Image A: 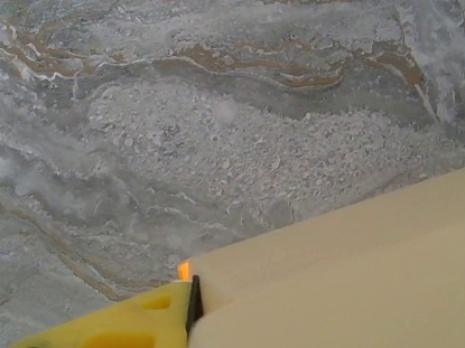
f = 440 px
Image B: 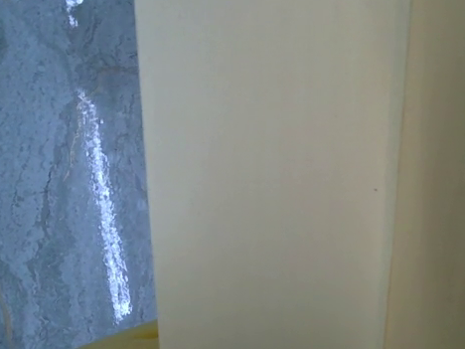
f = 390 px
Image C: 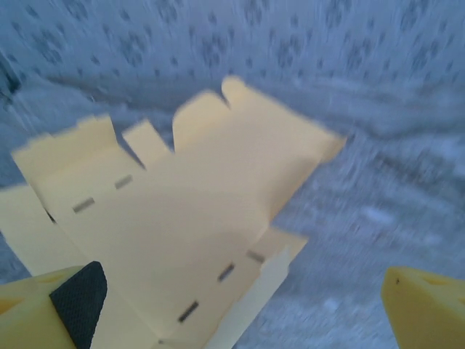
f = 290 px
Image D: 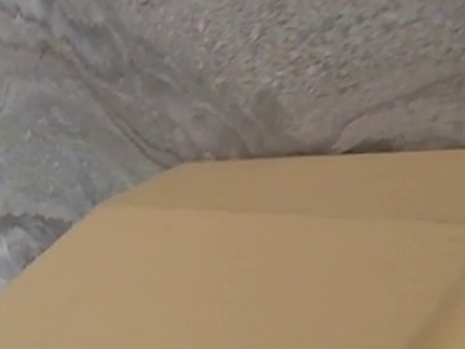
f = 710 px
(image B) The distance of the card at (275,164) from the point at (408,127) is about 0.8 inches.
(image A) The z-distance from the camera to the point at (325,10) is 9.2 inches.
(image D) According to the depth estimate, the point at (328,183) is 6.8 inches from the camera.
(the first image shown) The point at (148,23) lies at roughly 8.7 inches from the camera.
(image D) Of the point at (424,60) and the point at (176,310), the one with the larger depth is the point at (424,60).
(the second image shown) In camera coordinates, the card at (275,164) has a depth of 2.2 inches.
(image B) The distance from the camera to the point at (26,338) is 7.4 inches.
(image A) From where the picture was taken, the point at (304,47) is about 8.9 inches away.
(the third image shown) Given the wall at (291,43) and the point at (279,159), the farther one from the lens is the wall at (291,43).
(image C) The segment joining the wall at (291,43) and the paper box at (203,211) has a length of 11.6 inches.
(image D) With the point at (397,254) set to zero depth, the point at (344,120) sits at 2.4 inches.
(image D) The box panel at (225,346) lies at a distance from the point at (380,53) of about 3.3 inches.
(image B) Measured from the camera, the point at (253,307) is 2.4 inches away.
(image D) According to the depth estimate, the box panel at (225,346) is 4.8 inches from the camera.
